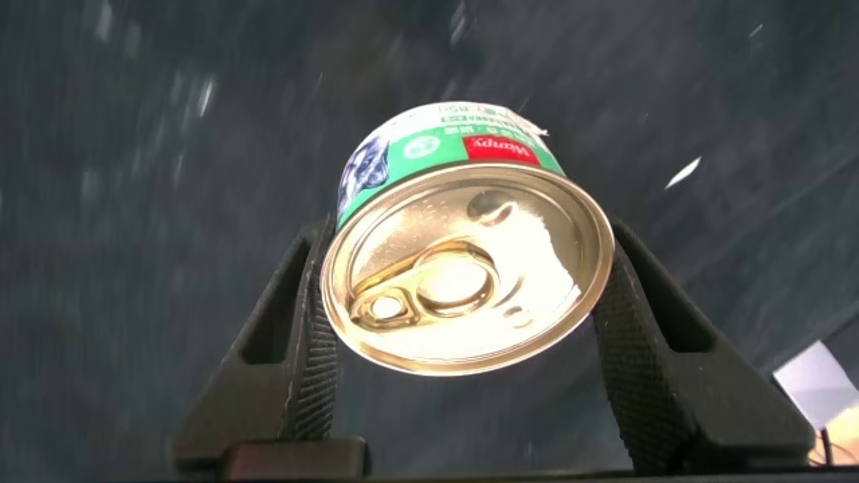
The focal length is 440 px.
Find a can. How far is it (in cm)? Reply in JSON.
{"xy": [466, 266], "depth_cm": 9.9}
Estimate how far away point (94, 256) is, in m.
0.165
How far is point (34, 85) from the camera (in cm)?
14.2
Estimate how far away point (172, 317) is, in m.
0.181
